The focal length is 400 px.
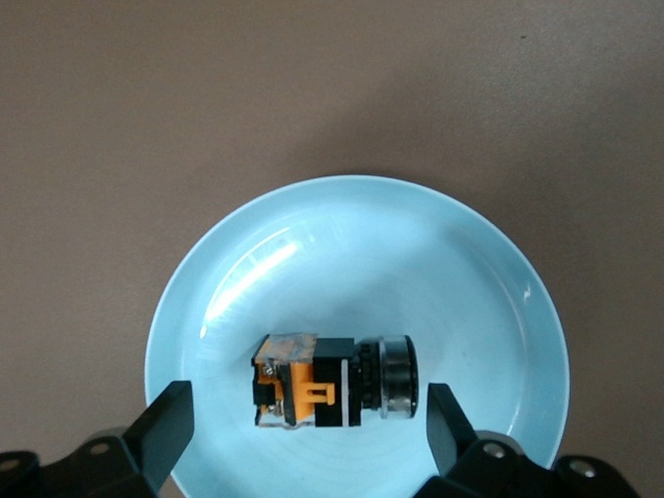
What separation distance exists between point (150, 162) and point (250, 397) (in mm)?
121

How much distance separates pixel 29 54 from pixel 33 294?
0.373ft

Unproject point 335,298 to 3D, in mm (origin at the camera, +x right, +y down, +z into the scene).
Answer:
(0, 20, 183)

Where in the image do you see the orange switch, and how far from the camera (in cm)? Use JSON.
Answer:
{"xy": [328, 388], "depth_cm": 15.5}

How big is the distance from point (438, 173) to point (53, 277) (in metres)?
0.193

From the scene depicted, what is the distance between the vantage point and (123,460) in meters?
0.099

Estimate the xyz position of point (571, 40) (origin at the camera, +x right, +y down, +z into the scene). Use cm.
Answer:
(10.4, -9.4, 17.5)

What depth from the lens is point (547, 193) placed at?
0.182 metres

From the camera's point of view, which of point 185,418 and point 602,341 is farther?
point 602,341

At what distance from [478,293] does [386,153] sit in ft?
0.247

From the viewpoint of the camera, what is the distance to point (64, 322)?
19.8 cm

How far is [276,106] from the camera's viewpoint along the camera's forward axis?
0.184 meters

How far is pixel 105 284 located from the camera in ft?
0.642

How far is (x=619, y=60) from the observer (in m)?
0.175

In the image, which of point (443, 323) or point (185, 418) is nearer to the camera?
point (185, 418)

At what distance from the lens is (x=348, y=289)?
18.2 centimetres

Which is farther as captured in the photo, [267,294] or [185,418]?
[267,294]

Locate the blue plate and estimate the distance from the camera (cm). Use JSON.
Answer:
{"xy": [498, 271], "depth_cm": 17.3}

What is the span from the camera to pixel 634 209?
0.595 feet
